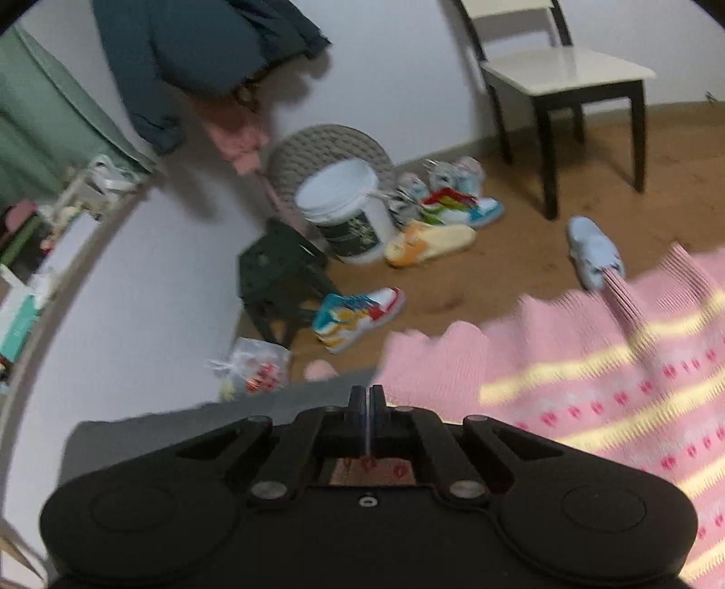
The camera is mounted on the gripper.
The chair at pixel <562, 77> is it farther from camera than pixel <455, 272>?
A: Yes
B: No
B
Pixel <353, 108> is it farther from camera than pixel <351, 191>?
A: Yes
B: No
A
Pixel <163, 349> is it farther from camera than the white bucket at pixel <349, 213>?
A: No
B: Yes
A
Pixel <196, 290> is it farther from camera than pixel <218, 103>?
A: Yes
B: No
A
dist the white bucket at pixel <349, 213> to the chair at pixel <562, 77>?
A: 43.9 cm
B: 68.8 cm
B
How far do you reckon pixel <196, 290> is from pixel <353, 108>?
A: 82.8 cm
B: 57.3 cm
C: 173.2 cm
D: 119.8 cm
A
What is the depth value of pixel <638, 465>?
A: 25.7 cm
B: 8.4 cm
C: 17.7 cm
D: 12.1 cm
D
